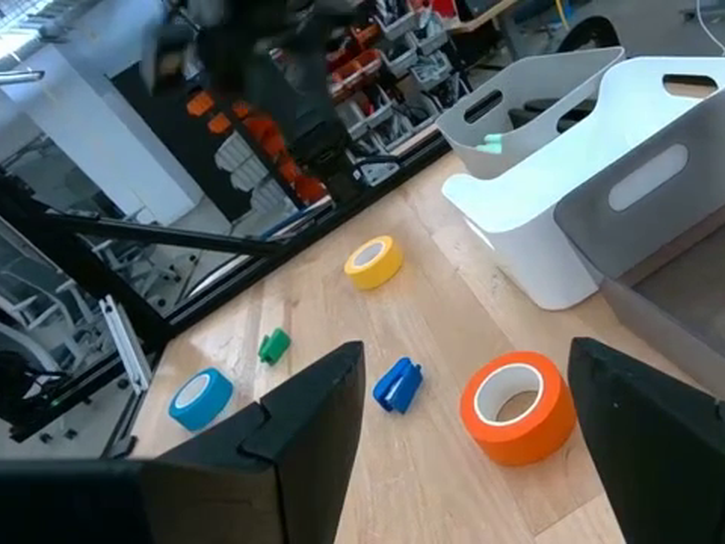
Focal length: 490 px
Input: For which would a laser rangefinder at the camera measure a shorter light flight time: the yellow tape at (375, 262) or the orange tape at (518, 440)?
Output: The orange tape
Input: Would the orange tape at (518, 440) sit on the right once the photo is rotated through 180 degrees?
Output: No
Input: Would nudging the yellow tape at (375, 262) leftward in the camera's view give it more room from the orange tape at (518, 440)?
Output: Yes
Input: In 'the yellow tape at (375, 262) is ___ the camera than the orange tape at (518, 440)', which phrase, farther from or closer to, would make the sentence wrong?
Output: Closer to
